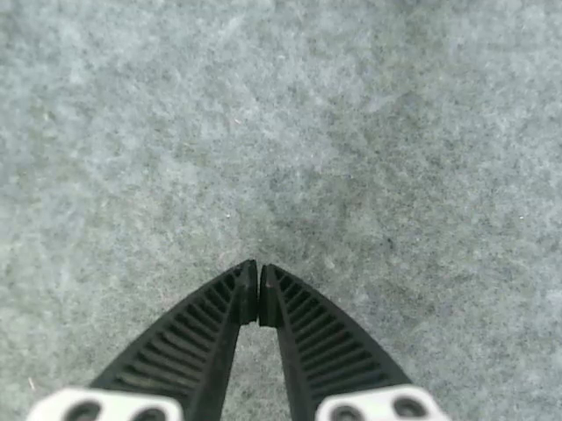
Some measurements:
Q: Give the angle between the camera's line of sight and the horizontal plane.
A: approximately 83 degrees
